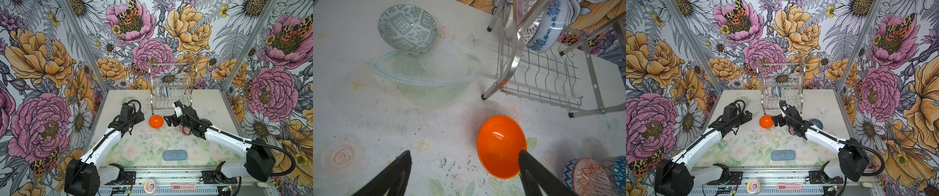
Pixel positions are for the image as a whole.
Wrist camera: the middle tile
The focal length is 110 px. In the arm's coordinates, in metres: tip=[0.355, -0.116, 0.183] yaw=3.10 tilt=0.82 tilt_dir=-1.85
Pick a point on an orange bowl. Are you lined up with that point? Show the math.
Orange bowl: pixel (501, 147)
Where the gripper would land if lowered straight down: (446, 143)
Error right in the picture ≈ 0.133 m
Error up in the picture ≈ -0.011 m
Picture right, in the arm's axes = (cos(yaw), sin(yaw)) = (cos(3.10), sin(3.10)) = (-0.999, 0.042)
Picture up, in the arm's axes = (-sin(yaw), cos(yaw)) = (-0.042, -0.999)
Move = error right × picture right + error up × picture up = 0.133 × (-0.999, 0.042) + (-0.011) × (-0.042, -0.999) = (-0.132, 0.017) m
Goal = tip + move = (0.355, -0.116) + (-0.132, 0.017) = (0.223, -0.099) m
Length of the move = √((-0.132)² + 0.017²) = 0.133 m
Lined up (within 0.02 m)? 0.133 ≥ 0.02, so no
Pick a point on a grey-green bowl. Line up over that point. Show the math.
Grey-green bowl: pixel (407, 28)
Where the gripper would land if lowered straight down: (446, 143)
Error right in the picture ≈ -0.113 m
Error up in the picture ≈ 0.261 m
Picture right, in the arm's axes = (cos(yaw), sin(yaw)) = (cos(3.10), sin(3.10)) = (-0.999, 0.042)
Picture up, in the arm's axes = (-sin(yaw), cos(yaw)) = (-0.042, -0.999)
Move = error right × picture right + error up × picture up = -0.113 × (-0.999, 0.042) + 0.261 × (-0.042, -0.999) = (0.102, -0.265) m
Goal = tip + move = (0.355, -0.116) + (0.102, -0.265) = (0.457, -0.381) m
Length of the move = √(0.102² + (-0.265)²) = 0.284 m
Already lined up (within 0.02 m)? 0.284 ≥ 0.02, so no
